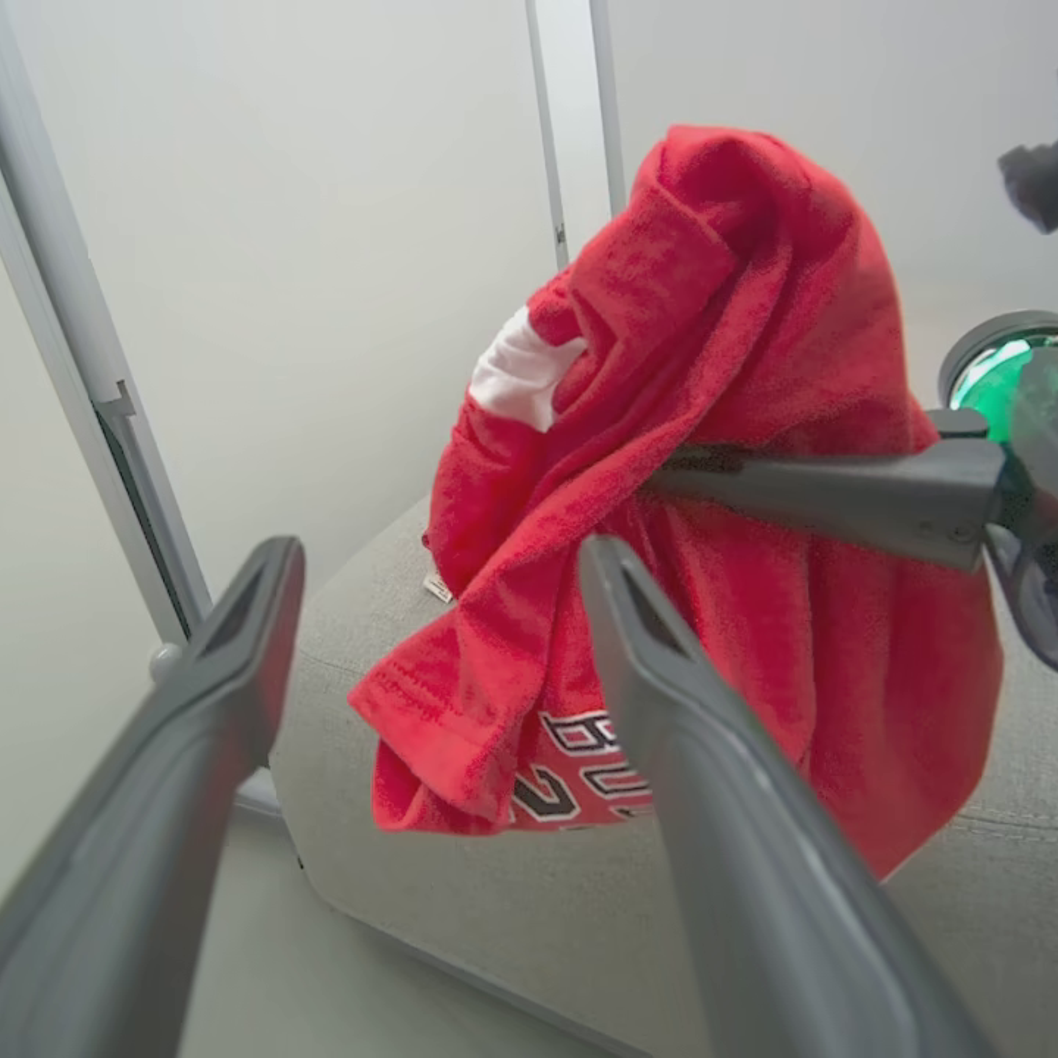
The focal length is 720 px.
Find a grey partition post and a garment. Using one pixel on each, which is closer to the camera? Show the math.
Grey partition post: pixel (3, 141), depth ≈ 57.6 cm
Garment: pixel (709, 335), depth ≈ 15.3 cm
Comparison: 15.3 < 57.6
Answer: garment
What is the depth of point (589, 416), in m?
0.166
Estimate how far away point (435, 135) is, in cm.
108.5
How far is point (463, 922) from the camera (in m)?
0.465
